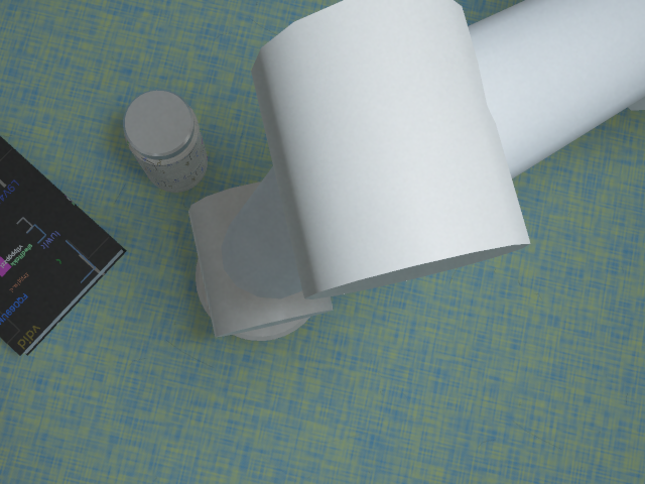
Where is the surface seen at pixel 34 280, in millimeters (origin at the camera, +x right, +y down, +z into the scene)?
(-285, 38, 639)

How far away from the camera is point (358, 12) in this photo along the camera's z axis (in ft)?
0.836

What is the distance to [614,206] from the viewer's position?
730mm

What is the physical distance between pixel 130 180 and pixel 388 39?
48.8 centimetres

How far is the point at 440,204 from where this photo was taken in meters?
0.246

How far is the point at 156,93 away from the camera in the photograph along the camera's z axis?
0.569 meters

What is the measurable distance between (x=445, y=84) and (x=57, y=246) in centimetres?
50.2

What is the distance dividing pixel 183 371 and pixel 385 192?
1.541ft

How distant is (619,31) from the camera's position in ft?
1.056

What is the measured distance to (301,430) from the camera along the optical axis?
66.3cm

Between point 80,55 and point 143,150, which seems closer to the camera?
point 143,150

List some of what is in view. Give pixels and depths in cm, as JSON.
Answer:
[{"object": "jar", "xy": [165, 139], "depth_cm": 56.3}]

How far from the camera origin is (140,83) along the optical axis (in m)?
0.704

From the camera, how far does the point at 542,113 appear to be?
0.296m

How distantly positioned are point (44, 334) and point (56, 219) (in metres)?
0.117

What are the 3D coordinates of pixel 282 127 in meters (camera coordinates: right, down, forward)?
(-0.016, -0.047, 0.272)
